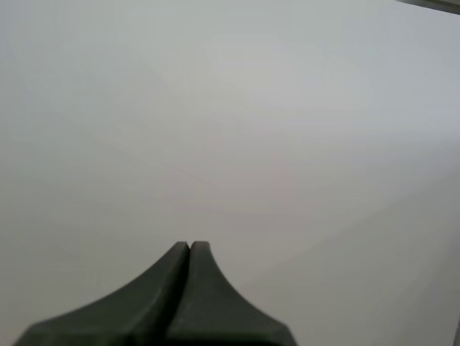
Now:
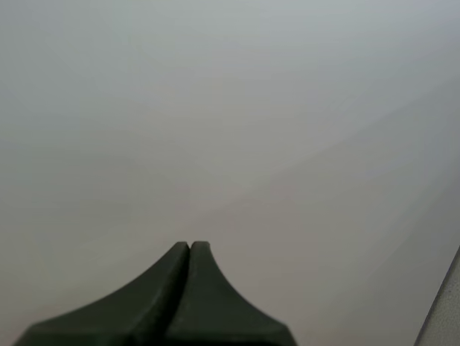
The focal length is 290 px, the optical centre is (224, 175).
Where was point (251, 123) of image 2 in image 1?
[240, 222]
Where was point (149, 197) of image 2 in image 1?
hidden
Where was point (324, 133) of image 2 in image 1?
[308, 233]
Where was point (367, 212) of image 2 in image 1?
[354, 312]
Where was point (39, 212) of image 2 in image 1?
[21, 305]
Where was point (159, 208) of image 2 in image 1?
hidden
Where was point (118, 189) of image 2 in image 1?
[108, 282]
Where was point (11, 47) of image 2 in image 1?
[29, 149]
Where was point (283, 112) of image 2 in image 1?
[270, 213]
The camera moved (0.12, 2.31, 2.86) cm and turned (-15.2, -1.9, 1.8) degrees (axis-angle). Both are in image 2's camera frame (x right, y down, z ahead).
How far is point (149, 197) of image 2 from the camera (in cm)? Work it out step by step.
In image 1: hidden, so can't triangulate
Depth ≈ 37.6 cm
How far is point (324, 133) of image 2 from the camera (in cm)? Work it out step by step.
In image 1: (308, 233)
Lens distortion: small
Without the rotation = (308, 233) rotated by (15.2, 1.9, -1.8) degrees = (318, 153)
Disparity in y = 153 - 133 = 20 px
Pixels from centre = 153 - 175 = -22 px
Depth = (focal length * move down - pixels from centre * move ahead) / disparity = (290 * 2.31 - (-22) * 2.86) / 20 = (669.9 - (-62.92)) / 20 = 732.82 / 20 = 36.6 cm
